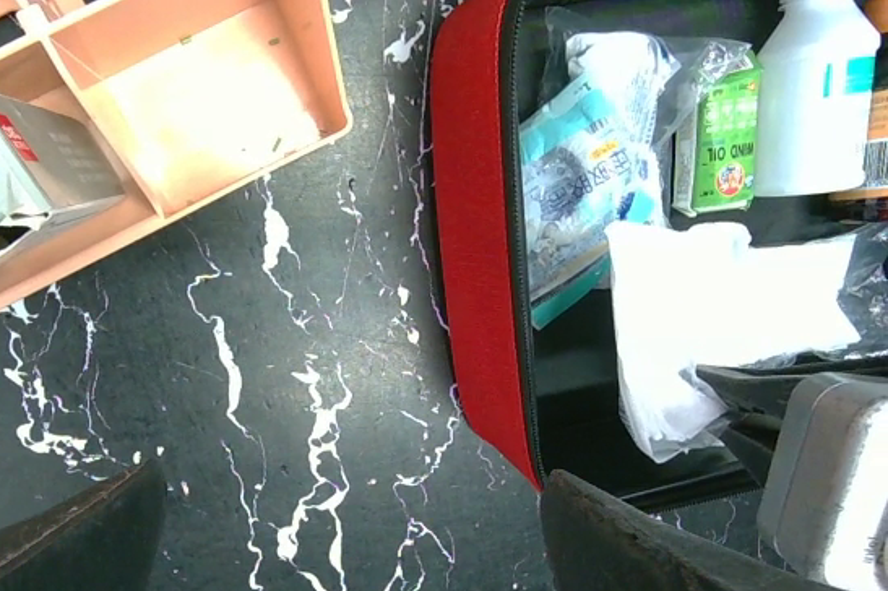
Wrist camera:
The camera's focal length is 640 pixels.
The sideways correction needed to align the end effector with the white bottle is 20 centimetres to the right.
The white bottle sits 27 centimetres from the camera.
